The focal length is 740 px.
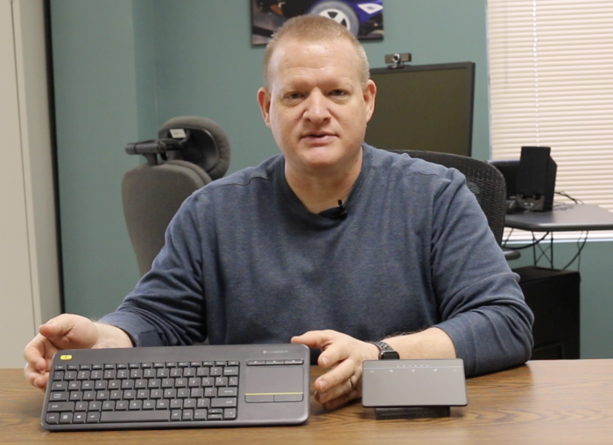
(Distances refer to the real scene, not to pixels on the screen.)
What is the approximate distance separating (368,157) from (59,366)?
0.79 metres

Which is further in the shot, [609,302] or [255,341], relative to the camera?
[609,302]

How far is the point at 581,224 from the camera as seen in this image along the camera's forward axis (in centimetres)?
268

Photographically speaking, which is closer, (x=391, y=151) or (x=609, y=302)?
(x=391, y=151)

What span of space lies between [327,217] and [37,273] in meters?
2.27

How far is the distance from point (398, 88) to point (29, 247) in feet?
5.96

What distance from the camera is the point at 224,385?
1034mm

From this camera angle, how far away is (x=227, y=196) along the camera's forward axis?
1.59 meters

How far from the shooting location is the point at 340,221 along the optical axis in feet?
4.99

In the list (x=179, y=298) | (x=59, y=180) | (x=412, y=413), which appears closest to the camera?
(x=412, y=413)

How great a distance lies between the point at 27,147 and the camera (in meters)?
3.33

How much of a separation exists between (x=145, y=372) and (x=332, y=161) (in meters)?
0.60

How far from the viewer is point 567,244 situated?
3.89 metres

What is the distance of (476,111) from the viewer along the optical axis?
12.6 feet

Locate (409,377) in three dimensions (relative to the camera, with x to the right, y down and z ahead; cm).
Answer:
(14, 21, 103)

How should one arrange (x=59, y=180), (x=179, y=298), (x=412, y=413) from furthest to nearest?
1. (x=59, y=180)
2. (x=179, y=298)
3. (x=412, y=413)

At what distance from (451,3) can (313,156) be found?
8.63 ft

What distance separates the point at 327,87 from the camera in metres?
1.49

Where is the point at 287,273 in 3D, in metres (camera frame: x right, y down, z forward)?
(-0.04, 0.10, 1.50)

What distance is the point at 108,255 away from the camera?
3680 mm

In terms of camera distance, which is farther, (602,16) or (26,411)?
(602,16)

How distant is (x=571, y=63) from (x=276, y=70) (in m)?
2.81

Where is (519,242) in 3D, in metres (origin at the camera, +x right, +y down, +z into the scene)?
(1.13, 0.11, 3.93)
